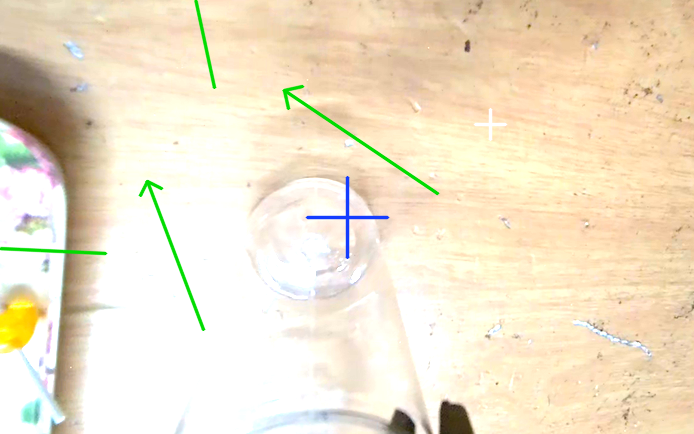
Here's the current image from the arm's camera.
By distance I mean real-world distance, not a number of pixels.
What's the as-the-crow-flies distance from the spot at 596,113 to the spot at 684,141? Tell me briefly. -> 0.054 metres
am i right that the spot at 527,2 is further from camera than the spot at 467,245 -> No
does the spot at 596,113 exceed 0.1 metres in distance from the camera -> Yes
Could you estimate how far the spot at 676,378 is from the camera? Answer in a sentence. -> Its depth is about 0.236 metres.
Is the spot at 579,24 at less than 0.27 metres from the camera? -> Yes
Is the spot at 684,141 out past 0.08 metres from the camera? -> Yes
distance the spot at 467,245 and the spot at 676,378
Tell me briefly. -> Roughly 0.174 metres in a straight line.
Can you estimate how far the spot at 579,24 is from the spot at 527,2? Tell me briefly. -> Close to 0.025 metres.
